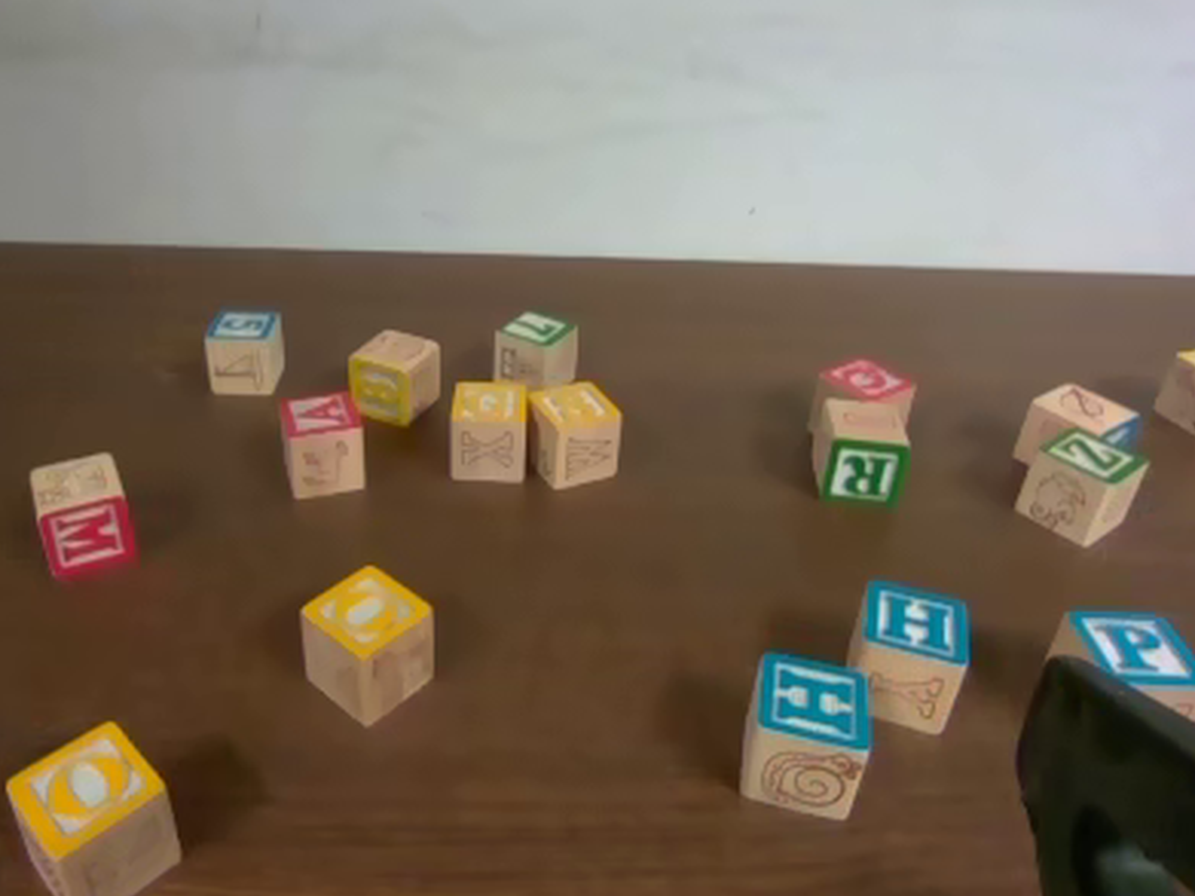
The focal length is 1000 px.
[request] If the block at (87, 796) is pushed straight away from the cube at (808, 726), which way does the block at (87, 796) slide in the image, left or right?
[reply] Left.
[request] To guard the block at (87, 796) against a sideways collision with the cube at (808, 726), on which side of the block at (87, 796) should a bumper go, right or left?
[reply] Right.
